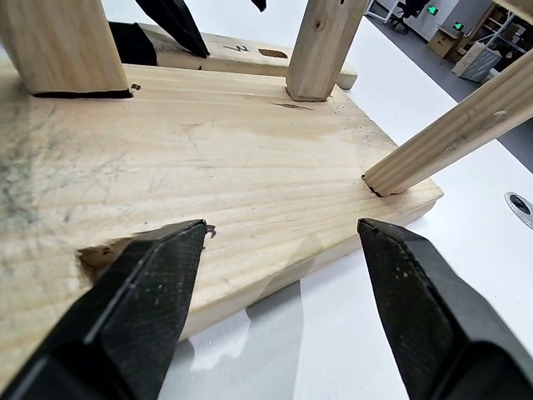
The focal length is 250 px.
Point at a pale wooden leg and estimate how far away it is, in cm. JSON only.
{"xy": [330, 22], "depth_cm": 18.7}
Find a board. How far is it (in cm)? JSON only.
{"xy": [217, 147], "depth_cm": 15.2}
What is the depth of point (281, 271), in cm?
11.6
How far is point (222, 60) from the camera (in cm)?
23.0
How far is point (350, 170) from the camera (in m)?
0.183
